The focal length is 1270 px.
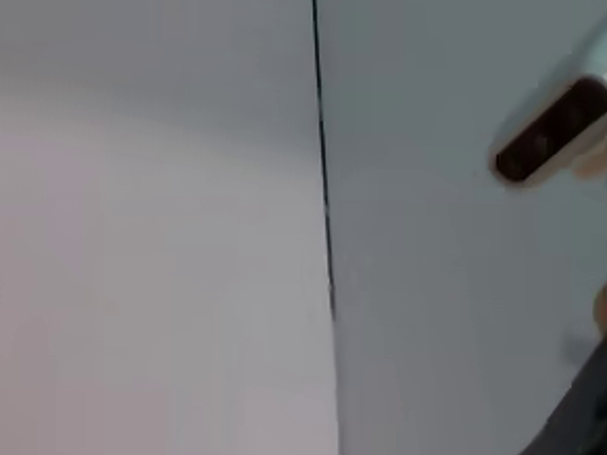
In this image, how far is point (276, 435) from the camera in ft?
3.016

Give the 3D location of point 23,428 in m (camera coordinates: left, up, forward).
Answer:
(0.151, -0.109, 0.699)

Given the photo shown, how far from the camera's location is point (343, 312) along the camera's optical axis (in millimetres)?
982

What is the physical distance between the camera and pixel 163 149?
2.730 feet

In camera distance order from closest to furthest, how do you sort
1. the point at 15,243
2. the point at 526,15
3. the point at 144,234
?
the point at 15,243 < the point at 144,234 < the point at 526,15

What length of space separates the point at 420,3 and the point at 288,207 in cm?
18.5

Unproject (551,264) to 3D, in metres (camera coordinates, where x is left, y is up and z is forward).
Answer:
(-0.179, -0.026, 0.911)

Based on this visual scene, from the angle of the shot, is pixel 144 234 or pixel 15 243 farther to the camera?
pixel 144 234

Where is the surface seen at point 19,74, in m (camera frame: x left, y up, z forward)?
(0.158, 0.086, 0.721)

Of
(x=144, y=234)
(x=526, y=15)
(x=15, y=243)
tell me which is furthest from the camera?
(x=526, y=15)

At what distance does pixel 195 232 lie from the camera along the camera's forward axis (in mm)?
854

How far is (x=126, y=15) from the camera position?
0.809 metres

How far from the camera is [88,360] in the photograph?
2.460 feet

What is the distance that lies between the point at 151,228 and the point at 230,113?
129mm

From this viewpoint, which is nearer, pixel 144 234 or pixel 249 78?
pixel 144 234

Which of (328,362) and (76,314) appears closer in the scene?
(76,314)

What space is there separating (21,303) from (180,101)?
20.7cm

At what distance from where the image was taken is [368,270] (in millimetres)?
974

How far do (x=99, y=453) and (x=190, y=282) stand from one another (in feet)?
0.464

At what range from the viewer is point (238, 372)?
2.898 ft

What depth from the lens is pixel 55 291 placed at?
28.75 inches

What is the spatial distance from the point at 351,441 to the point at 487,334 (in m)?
0.137

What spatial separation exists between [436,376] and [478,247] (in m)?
0.102
